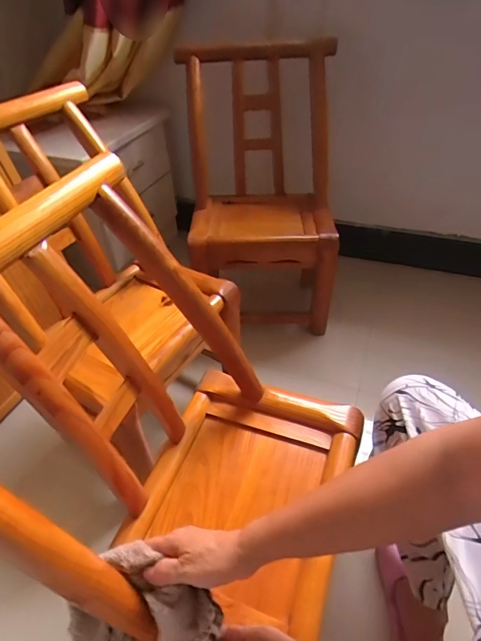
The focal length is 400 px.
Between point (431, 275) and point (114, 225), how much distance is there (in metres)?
1.255

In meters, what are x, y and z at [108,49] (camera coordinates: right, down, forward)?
(-0.330, -0.676, 1.007)

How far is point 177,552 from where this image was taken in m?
0.399

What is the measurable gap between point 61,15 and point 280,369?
1096 millimetres

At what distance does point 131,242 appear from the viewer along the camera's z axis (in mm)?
493

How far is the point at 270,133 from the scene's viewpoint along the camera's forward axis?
3.526 ft

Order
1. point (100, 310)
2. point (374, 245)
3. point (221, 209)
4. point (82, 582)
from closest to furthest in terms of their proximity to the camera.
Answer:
1. point (82, 582)
2. point (100, 310)
3. point (221, 209)
4. point (374, 245)

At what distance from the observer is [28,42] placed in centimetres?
106.9

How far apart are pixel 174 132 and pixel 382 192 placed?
2.115 feet

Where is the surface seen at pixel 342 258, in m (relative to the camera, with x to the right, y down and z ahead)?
(0.363, -0.219, 1.435)

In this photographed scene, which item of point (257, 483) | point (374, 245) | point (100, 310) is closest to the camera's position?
point (100, 310)

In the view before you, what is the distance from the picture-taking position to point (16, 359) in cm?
37.3

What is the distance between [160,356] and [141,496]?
278 mm

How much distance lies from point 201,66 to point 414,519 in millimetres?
1041

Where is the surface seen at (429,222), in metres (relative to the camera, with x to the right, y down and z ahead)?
(0.575, -0.297, 1.227)

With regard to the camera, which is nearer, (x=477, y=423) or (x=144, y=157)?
(x=477, y=423)

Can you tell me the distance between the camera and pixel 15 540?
31.7 centimetres

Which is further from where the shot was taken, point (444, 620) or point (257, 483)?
point (444, 620)

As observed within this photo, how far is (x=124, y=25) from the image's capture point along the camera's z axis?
1.007 metres

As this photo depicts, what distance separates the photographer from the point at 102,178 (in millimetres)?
465

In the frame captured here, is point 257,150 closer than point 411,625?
No

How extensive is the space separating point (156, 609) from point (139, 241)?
392 millimetres

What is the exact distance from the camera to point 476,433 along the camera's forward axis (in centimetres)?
31.0
